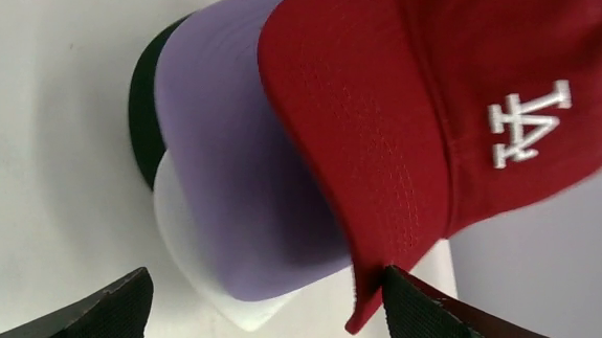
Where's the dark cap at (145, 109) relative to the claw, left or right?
left
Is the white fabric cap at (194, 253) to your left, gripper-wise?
yes
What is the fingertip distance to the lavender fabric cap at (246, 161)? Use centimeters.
5.4
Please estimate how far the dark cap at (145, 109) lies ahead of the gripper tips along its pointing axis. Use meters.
0.164
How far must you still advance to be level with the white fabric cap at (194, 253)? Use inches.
1.4
